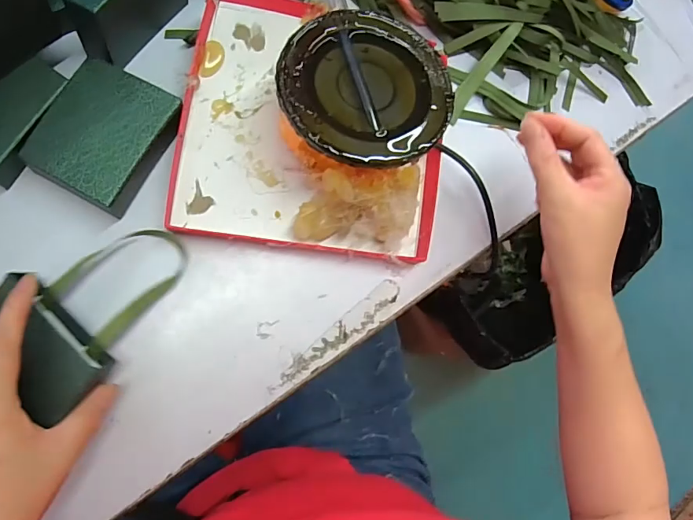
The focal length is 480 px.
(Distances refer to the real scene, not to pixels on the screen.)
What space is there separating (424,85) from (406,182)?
2.88 inches

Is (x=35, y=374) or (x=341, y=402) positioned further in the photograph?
(x=341, y=402)

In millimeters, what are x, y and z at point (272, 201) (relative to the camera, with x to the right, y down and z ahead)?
(-54, -44, 353)

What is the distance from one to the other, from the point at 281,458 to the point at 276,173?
0.805 feet

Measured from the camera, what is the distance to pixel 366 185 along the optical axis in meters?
0.323

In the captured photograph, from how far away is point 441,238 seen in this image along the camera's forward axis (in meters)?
0.392

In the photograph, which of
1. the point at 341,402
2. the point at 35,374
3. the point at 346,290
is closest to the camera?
the point at 35,374

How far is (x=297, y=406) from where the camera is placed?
1.558ft

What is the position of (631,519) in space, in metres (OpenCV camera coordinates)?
(0.222, 0.186, 0.282)

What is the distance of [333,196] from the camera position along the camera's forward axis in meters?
0.321

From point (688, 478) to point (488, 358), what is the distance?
1.326 metres

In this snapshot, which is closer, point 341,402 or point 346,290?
point 346,290

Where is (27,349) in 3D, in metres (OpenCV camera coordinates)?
(-0.186, 0.044, 0.234)

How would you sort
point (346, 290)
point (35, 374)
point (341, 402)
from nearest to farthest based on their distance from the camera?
point (35, 374) < point (346, 290) < point (341, 402)

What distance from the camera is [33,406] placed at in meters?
0.231

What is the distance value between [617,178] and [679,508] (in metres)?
1.598

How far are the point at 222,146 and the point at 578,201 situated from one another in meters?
0.251

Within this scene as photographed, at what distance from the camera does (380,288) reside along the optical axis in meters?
0.370

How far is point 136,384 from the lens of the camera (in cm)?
31.5

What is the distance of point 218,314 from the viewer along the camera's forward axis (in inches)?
13.22

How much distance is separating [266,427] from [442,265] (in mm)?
264

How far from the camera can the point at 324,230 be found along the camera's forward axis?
0.346 m
